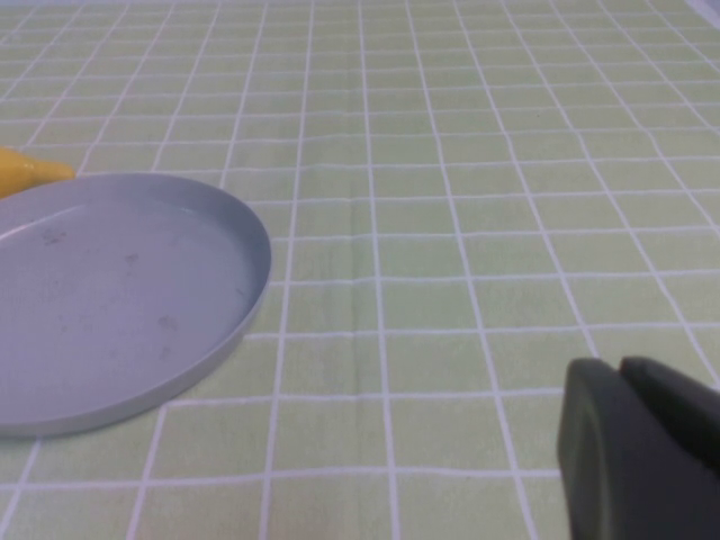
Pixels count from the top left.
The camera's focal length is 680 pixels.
Query: Quick one: depth of the spot at (666, 128)? In millimeters, please. Roughly is fine.
Result: 523 mm
Query: Quick one: depth of the grey plate seen at (100, 304)? In millimeters, please. Roughly is fine.
Result: 364 mm
Query: Quick one: depth of the spot at (84, 422)? In millimeters, please. Roughly is fine.
Result: 291 mm
Query: Quick one: depth of the spot at (75, 367)? In millimeters, please. Roughly is fine.
Result: 327 mm
Query: Quick one: depth of the spot at (604, 195)? In millimeters, please. Roughly is fine.
Result: 450 mm
Query: Quick one: depth of the spot at (152, 24)? In millimeters, please. Roughly is fine.
Result: 752 mm
Query: Judging from the image, how far is the grey plate seen at (100, 304) from the spot at (604, 195)? In millimeters, please. Roughly is fine.
Result: 317 mm
